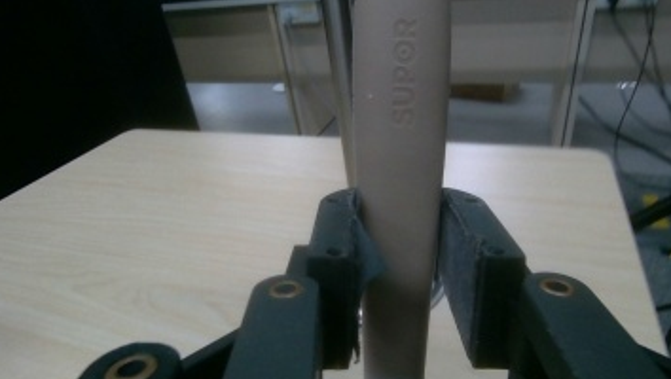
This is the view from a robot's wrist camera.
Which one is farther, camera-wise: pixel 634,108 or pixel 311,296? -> pixel 634,108
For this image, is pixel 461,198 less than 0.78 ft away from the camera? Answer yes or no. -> yes
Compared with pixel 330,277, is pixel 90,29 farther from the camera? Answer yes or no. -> yes
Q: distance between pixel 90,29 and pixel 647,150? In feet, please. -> roughly 6.9 ft
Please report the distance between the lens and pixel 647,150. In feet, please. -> roughly 5.1 ft
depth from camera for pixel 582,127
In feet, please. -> roughly 5.7 ft
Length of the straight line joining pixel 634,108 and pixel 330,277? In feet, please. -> roughly 6.3 ft
